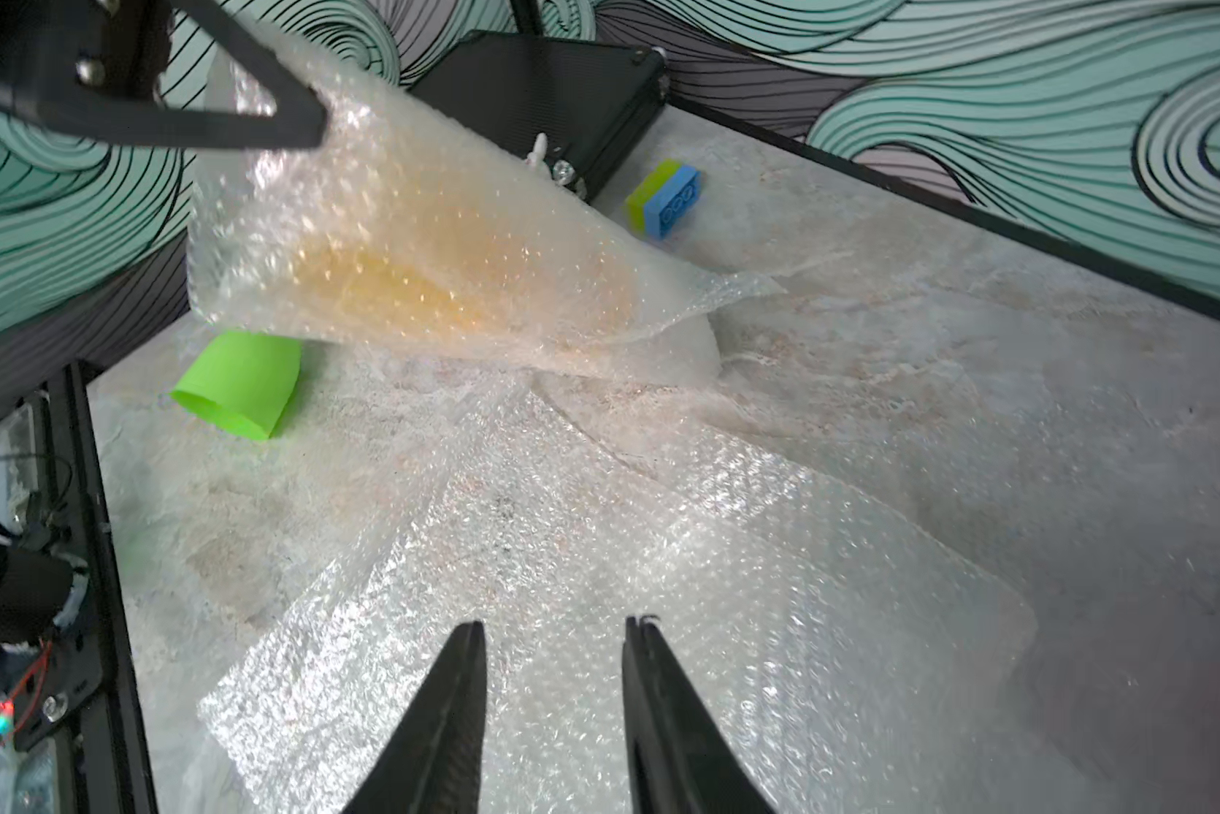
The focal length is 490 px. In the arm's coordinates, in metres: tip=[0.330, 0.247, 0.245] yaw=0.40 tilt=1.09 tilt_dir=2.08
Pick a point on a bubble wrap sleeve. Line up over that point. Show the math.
Bubble wrap sleeve: pixel (407, 240)
Where the gripper would land: (629, 715)
Error right in the image: about -0.061 m
Error up in the image: about 0.142 m
Image right, in the arm's axes = (cos(yaw), sin(yaw)) = (cos(0.40), sin(0.40)) = (0.921, 0.389)
Image up, in the arm's axes = (-sin(yaw), cos(yaw)) = (-0.389, 0.921)
Move = error right * image right + error up * image up = -0.061 * (0.921, 0.389) + 0.142 * (-0.389, 0.921) = (-0.111, 0.107) m
Target = tip + move = (0.330, 0.247) + (-0.111, 0.107) = (0.219, 0.354) m
Length of the move = sqrt((-0.111)^2 + 0.107^2) = 0.154 m
Lined up before the move (within 0.02 m)? 0.154 >= 0.02, so no
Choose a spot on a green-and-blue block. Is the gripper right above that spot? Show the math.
Green-and-blue block: pixel (665, 199)
Where the gripper would land: (629, 715)
Error right in the image: about 0.072 m
Error up in the image: about 0.385 m
Image right, in the arm's axes = (cos(yaw), sin(yaw)) = (cos(0.40), sin(0.40)) = (0.921, 0.389)
Image up, in the arm's axes = (-sin(yaw), cos(yaw)) = (-0.389, 0.921)
Move = error right * image right + error up * image up = 0.072 * (0.921, 0.389) + 0.385 * (-0.389, 0.921) = (-0.083, 0.383) m
Target = tip + move = (0.330, 0.247) + (-0.083, 0.383) = (0.247, 0.630) m
Length of the move = sqrt((-0.083)^2 + 0.383^2) = 0.392 m
Lined up (within 0.02 m)? 0.392 >= 0.02, so no
